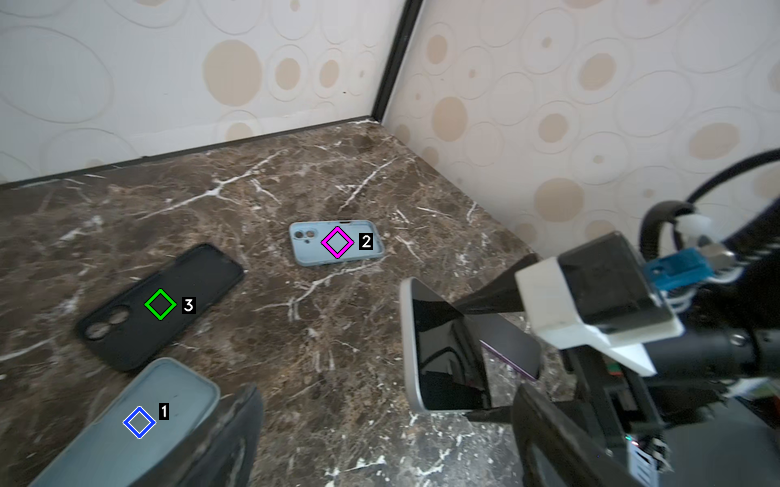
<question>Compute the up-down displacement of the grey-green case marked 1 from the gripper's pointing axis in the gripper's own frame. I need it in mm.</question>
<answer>down: 157</answer>
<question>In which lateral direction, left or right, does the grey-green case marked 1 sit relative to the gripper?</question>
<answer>left</answer>
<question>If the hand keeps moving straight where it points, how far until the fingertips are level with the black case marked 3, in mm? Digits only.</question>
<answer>186</answer>
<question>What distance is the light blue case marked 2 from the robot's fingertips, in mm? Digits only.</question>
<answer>369</answer>
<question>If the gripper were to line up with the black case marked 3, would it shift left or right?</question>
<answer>left</answer>
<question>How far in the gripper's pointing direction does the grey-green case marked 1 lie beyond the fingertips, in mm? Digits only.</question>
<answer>93</answer>
